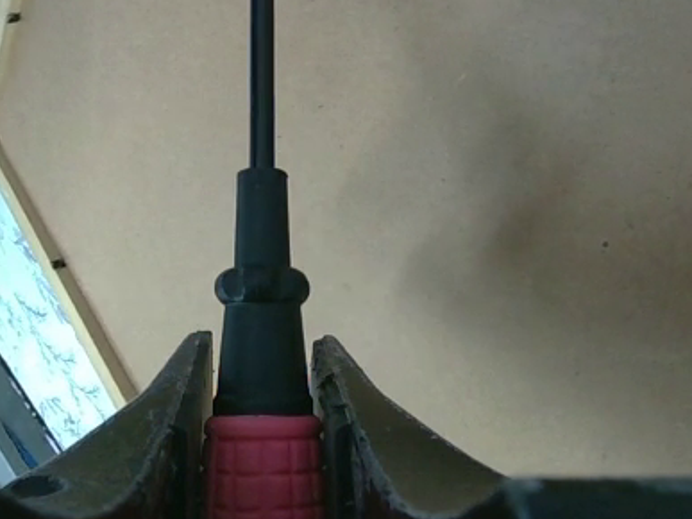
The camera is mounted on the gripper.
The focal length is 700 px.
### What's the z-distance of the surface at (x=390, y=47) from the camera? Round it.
15 cm.

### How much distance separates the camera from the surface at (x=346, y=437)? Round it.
9 cm.

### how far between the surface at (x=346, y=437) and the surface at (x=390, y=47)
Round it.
9 cm.

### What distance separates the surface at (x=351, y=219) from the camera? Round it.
17 cm.

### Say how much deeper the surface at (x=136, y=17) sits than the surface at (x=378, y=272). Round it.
3 cm.

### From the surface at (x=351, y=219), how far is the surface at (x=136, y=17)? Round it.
9 cm.

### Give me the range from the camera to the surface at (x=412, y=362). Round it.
17 cm.

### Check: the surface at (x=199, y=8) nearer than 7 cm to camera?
No.

